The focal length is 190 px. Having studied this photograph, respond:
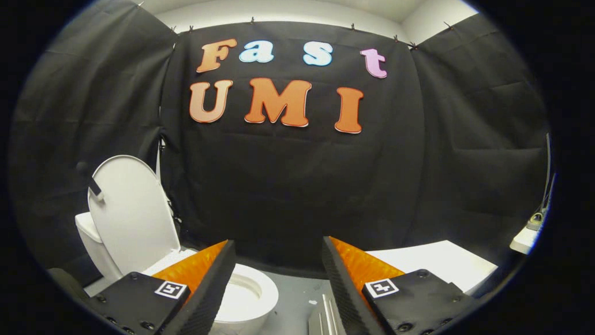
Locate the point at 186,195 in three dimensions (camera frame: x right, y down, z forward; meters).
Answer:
(-0.878, 0.264, 1.274)

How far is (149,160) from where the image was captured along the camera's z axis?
1105mm

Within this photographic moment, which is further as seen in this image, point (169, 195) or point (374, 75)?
point (169, 195)

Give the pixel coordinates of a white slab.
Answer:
(437, 263)

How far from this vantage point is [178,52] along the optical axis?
0.98m

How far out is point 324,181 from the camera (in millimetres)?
1099

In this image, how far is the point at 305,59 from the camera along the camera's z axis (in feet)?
3.24

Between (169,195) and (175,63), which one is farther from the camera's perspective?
(169,195)

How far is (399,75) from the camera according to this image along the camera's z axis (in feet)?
3.09

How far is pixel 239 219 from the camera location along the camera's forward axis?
1.21 m

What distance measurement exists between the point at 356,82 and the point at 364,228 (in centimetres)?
106.2

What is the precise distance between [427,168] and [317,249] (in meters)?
0.97

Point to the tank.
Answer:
(90, 240)

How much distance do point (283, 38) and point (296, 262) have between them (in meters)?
1.83

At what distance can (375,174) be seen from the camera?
106.4 cm

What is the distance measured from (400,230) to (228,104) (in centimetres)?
153.2

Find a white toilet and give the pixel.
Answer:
(247, 301)

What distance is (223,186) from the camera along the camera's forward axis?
3.887ft

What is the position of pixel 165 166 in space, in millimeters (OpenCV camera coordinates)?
(-1066, -5, 1232)
